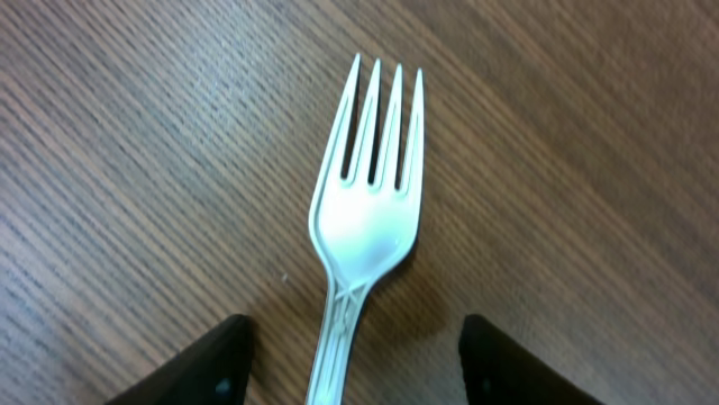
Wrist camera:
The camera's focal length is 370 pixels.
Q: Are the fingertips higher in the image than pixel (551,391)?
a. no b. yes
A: b. yes
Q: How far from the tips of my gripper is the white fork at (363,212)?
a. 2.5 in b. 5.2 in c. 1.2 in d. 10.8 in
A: c. 1.2 in
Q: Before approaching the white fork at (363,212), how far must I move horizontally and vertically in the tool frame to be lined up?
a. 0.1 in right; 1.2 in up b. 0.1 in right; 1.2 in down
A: a. 0.1 in right; 1.2 in up
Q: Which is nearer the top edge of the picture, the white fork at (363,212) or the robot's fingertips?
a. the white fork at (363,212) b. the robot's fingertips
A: a. the white fork at (363,212)
